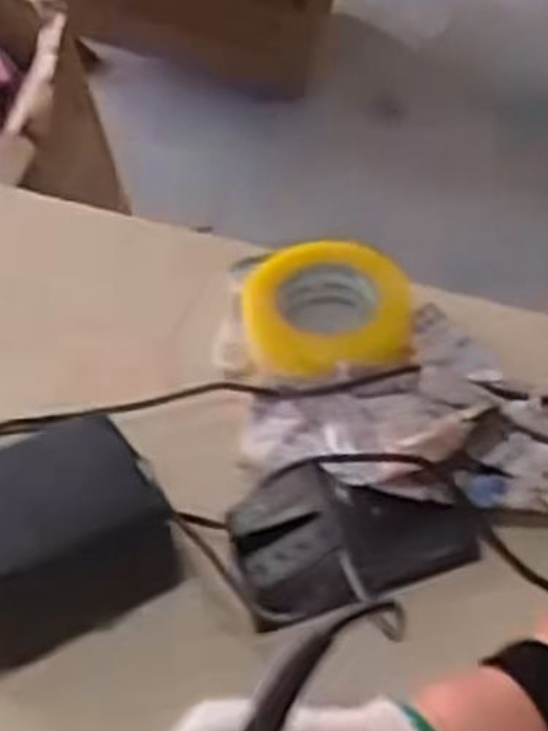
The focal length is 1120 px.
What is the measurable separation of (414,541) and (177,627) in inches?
6.54

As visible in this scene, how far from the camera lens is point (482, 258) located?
2.106 m

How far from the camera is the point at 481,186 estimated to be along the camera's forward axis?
2158 mm

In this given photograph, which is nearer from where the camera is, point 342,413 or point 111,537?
point 111,537

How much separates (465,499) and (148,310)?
0.315 meters

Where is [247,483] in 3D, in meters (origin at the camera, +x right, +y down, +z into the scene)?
(-0.018, 0.082, 0.792)

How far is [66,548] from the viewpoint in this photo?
69.9 cm

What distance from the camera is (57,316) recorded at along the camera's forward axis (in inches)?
36.82

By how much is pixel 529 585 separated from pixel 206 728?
16.55 inches

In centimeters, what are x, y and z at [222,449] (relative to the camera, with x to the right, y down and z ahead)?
(-3.7, 6.1, 82.6)

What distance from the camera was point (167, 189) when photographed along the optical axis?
2232 mm

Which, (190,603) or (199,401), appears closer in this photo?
(190,603)

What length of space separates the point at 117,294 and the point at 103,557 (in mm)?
290

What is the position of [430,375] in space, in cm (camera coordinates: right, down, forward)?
(11.8, 0.7, 84.2)

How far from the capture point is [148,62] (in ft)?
7.574

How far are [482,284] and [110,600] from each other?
4.836ft

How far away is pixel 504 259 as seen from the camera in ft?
6.887

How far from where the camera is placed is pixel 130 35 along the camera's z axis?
227.8 cm

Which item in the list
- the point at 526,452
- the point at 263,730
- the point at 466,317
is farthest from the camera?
the point at 466,317

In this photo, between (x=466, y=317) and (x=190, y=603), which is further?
(x=466, y=317)

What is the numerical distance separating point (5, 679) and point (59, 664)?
0.034 metres

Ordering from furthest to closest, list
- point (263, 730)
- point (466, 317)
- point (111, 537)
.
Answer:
point (466, 317) → point (111, 537) → point (263, 730)

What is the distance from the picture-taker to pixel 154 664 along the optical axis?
72.1cm
